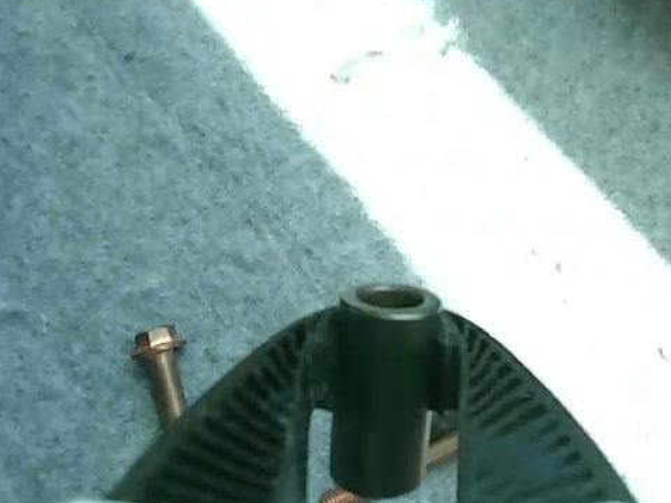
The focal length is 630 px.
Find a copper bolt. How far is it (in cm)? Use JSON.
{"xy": [158, 344], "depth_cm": 25.1}
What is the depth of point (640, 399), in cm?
27.7
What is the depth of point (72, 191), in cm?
27.3
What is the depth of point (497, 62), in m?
0.305
